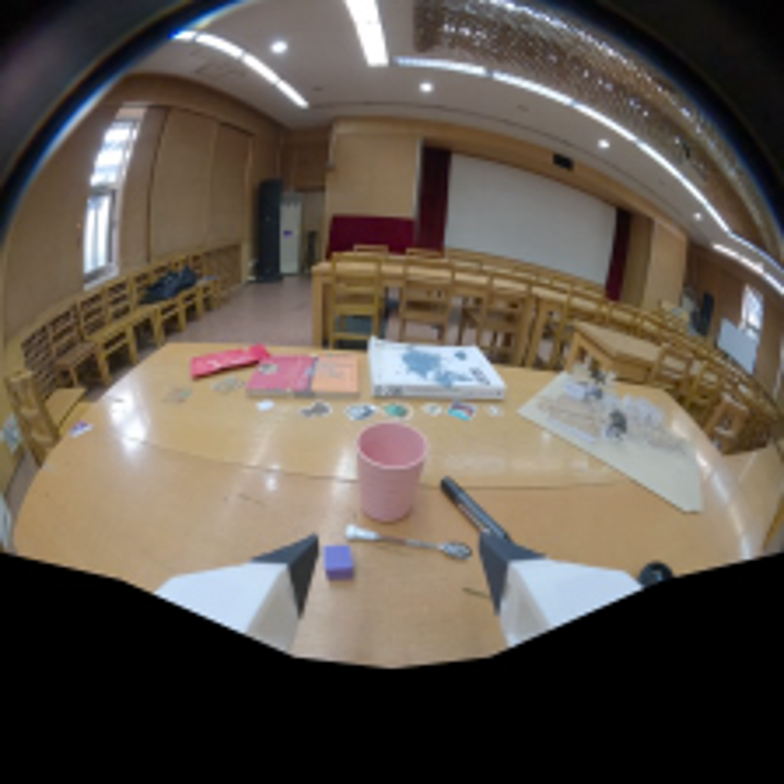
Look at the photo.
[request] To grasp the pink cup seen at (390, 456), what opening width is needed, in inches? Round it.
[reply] 3
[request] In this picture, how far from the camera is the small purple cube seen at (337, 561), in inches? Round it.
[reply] 11
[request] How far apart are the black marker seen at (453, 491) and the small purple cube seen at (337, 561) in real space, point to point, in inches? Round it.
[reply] 7
